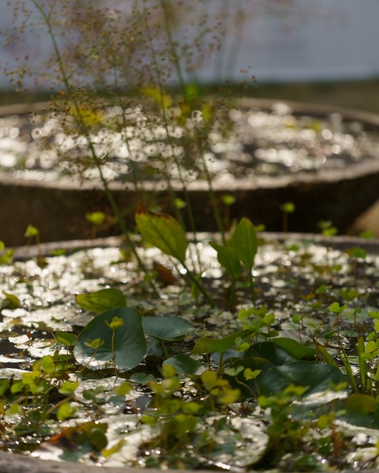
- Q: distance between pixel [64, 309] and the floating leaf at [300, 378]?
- 1.3 feet
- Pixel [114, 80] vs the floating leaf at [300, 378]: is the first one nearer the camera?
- No
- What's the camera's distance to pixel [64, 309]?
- 5.3 feet
